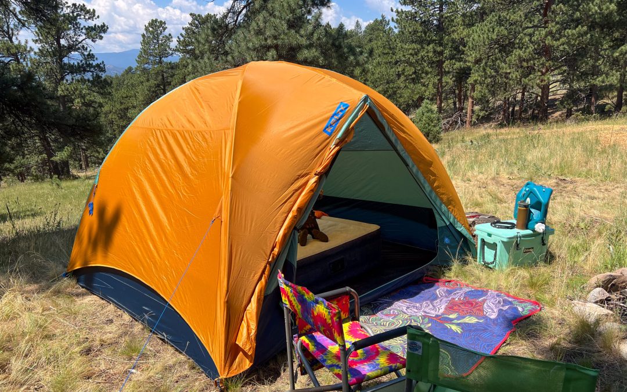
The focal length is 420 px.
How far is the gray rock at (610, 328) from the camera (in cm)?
322.5
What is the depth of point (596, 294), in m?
3.666
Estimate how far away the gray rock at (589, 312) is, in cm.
344.5
